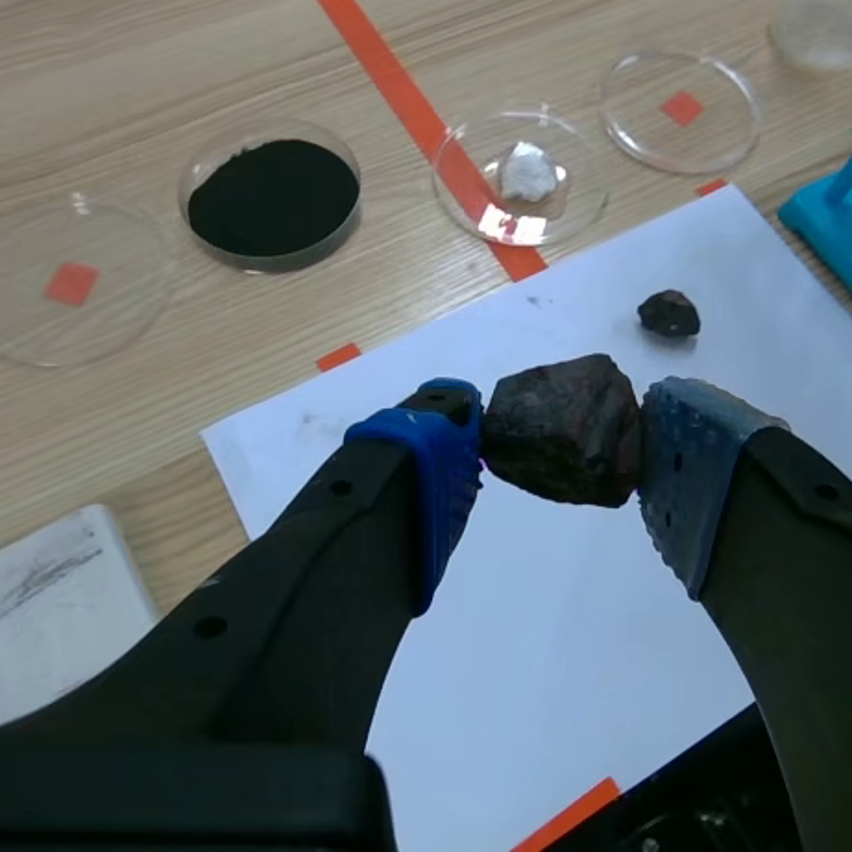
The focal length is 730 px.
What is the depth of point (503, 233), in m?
0.363
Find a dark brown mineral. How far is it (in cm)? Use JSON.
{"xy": [560, 426], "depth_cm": 13.3}
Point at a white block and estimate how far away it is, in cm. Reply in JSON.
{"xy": [47, 592], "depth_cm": 26.4}
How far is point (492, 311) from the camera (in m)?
0.345
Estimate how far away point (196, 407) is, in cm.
31.5
